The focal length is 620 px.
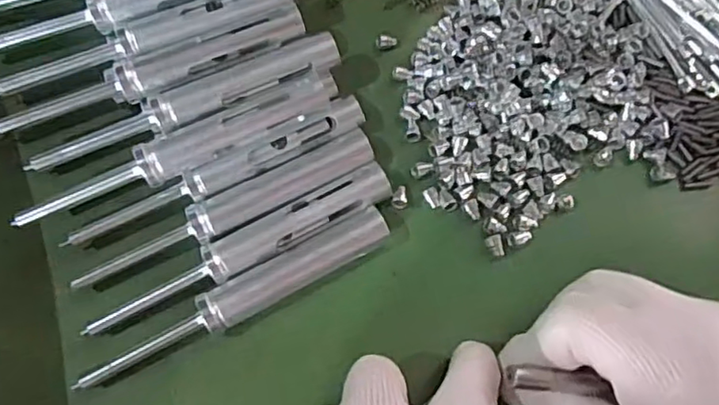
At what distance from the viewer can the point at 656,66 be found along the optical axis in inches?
11.70

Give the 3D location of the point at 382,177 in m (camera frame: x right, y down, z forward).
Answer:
(0.010, -0.011, 0.278)

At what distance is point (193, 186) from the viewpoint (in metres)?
0.28

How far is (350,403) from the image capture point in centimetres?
21.6

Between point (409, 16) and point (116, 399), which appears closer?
point (116, 399)

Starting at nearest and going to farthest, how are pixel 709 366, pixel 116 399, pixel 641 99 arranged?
pixel 709 366 < pixel 116 399 < pixel 641 99

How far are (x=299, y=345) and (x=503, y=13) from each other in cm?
18.9

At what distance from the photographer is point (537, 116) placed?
0.957 feet

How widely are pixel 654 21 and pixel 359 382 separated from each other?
227mm

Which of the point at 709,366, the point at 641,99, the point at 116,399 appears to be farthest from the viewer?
the point at 641,99

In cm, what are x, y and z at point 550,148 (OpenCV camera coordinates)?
(9.0, -2.5, 29.0)

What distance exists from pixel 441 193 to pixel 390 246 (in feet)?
0.11

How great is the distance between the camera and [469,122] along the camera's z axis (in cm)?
29.5

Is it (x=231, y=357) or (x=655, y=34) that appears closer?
(x=231, y=357)

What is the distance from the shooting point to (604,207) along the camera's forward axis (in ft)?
0.94

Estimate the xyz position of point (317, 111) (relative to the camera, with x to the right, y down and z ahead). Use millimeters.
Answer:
(-19, -41, 280)

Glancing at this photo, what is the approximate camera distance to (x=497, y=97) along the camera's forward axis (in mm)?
296

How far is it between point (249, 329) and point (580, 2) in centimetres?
22.5

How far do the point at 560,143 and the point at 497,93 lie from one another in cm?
3.8

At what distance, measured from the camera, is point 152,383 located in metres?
0.27

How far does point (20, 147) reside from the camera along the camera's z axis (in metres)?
0.30

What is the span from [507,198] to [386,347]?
0.288ft

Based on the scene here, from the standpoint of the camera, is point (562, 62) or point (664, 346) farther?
point (562, 62)
